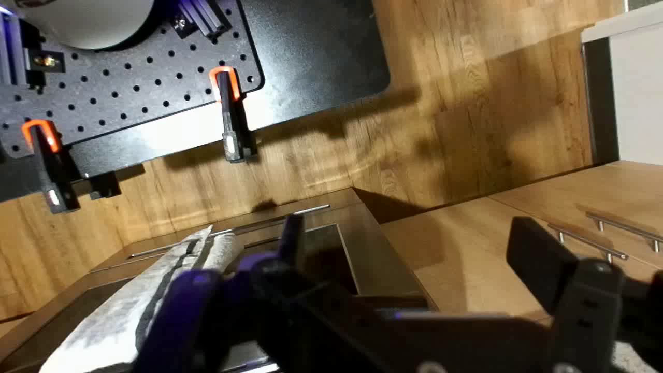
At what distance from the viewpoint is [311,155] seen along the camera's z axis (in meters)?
1.341

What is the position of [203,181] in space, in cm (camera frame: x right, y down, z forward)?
(-45.2, -2.1, 130.9)

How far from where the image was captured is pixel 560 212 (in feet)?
3.345

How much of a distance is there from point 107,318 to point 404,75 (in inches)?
44.66

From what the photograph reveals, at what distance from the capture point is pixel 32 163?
1.468ft

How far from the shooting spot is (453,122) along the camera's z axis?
1.376m

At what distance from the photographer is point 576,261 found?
12.5 cm

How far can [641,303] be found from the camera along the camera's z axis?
111 mm

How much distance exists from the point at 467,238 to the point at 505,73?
2.318ft

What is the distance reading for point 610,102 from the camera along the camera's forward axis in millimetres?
1402

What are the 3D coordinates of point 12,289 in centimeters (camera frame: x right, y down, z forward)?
(-110.0, 35.2, 130.2)

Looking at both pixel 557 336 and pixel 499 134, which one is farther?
pixel 499 134

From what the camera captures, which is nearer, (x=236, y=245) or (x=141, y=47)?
(x=141, y=47)

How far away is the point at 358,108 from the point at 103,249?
1004 mm

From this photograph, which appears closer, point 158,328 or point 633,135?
point 158,328

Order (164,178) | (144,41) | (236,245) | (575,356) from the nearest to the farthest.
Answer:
(575,356)
(144,41)
(236,245)
(164,178)

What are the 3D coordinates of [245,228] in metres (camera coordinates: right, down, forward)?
(-0.255, 0.120, 1.095)

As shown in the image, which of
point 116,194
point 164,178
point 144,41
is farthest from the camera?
point 164,178

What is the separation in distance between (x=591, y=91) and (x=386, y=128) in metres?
0.765

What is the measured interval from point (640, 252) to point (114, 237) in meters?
1.456

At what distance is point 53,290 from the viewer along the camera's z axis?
131.9 cm

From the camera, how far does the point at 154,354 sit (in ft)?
0.266

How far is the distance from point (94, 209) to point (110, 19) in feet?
3.527
